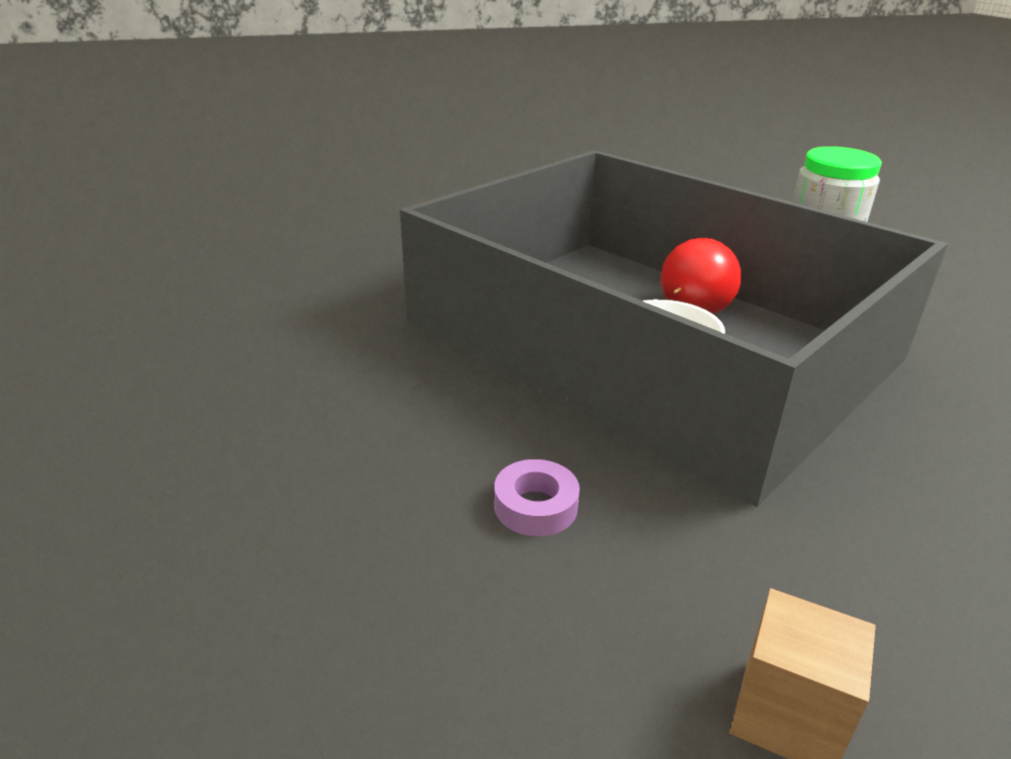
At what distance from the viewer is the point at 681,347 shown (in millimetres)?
529

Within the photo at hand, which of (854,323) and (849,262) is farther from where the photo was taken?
(849,262)

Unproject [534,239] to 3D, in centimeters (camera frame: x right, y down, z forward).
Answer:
(3.4, -16.3, 85.7)

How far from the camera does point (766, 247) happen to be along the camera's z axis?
769mm

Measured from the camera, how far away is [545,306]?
0.613 metres

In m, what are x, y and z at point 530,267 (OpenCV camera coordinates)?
(0.021, -0.093, 0.607)

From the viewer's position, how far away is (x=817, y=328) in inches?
30.00

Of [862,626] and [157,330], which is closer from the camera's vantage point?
[862,626]

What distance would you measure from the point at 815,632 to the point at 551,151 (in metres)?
1.080

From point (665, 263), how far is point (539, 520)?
0.367 meters

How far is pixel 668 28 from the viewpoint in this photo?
2678 millimetres

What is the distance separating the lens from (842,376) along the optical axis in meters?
0.568

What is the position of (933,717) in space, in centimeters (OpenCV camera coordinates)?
(23.2, 18.4, 39.9)

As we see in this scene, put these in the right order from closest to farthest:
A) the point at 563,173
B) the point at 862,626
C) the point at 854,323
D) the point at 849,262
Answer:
the point at 862,626 < the point at 854,323 < the point at 849,262 < the point at 563,173

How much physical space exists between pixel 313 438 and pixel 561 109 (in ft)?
3.933

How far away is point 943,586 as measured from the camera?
47.7cm

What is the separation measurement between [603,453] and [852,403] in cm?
22.6

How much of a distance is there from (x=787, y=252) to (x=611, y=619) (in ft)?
1.541

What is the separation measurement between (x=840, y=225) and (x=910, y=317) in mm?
111

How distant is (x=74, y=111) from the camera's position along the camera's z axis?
4.893 ft

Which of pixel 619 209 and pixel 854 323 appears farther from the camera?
pixel 619 209

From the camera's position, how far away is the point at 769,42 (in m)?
2.438

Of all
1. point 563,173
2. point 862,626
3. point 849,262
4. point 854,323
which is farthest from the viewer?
point 563,173
